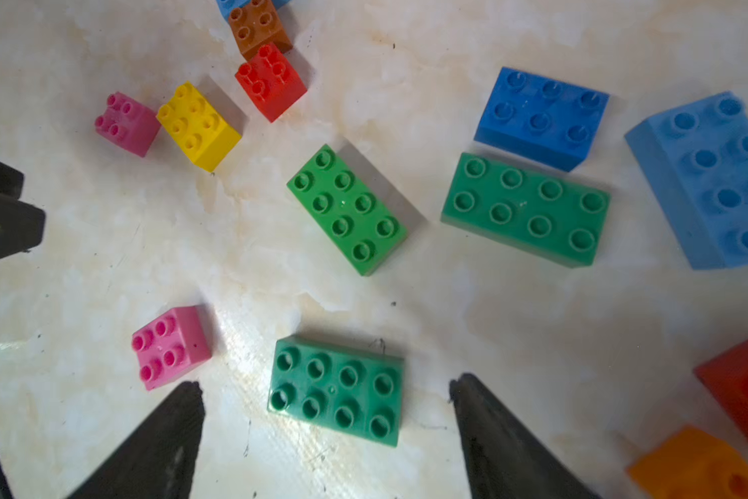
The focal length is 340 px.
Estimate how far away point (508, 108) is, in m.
0.17
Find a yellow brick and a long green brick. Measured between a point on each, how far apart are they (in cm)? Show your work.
Yellow brick: at (190, 119), depth ≈ 22.3 cm
Long green brick: at (337, 387), depth ≈ 16.2 cm
Difference in the image plane ≈ 16.5 cm
Depth difference = 22.3 - 16.2 = 6.1 cm
Total distance = √(difference in the image plane² + depth difference²) = √(16.5² + 6.1²) = 17.6 cm
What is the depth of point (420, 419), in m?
0.17
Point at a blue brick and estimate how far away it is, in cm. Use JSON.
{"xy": [542, 115], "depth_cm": 16.2}
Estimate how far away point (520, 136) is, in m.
0.17
